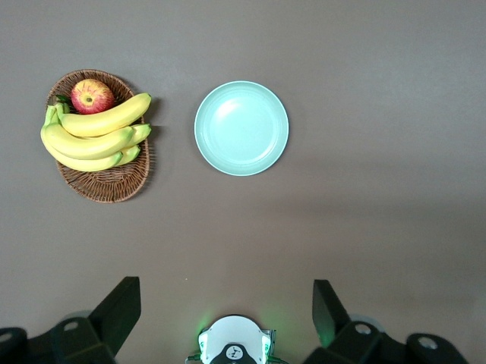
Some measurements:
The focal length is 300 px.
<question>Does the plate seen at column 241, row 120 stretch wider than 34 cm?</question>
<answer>no</answer>
